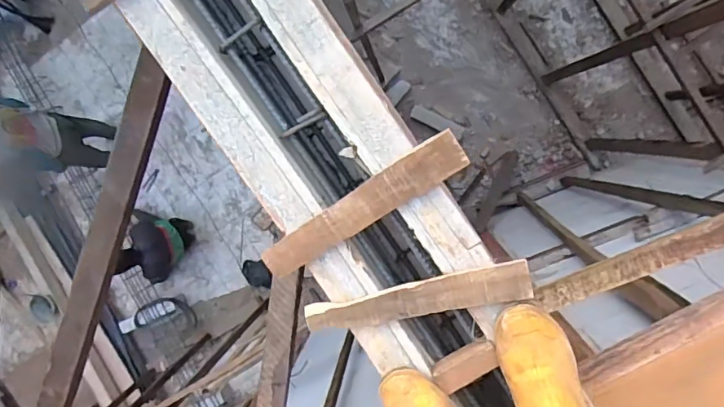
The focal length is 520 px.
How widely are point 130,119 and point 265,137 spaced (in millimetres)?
511

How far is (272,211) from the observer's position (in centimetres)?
79.3

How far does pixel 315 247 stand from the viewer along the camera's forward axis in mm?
775

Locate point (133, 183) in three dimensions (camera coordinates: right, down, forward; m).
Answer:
(-0.521, -0.045, 1.190)

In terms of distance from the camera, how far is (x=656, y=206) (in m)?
2.224

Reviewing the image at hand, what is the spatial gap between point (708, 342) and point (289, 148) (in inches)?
36.40

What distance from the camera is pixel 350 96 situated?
0.751 m

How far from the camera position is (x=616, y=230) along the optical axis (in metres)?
2.287

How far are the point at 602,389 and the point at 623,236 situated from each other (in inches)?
52.74

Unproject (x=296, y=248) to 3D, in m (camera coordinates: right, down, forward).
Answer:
(-0.097, 0.067, 0.773)

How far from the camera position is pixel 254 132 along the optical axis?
0.780 m

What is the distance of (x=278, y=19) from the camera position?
2.452 feet

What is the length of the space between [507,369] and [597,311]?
1.103m

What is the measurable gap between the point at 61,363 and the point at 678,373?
1355 millimetres

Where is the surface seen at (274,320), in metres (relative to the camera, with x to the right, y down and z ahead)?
(-0.196, 0.263, 1.167)

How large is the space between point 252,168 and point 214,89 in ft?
0.424

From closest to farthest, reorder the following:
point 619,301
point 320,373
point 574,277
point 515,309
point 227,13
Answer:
point 515,309, point 227,13, point 574,277, point 619,301, point 320,373

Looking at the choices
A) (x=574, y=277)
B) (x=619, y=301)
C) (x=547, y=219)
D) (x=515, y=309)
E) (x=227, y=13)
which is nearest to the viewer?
(x=515, y=309)

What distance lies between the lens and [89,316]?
123.2 cm

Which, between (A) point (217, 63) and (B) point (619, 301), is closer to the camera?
(A) point (217, 63)

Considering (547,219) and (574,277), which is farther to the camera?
(547,219)

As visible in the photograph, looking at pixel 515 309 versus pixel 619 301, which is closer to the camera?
pixel 515 309

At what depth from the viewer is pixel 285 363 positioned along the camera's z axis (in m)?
1.183
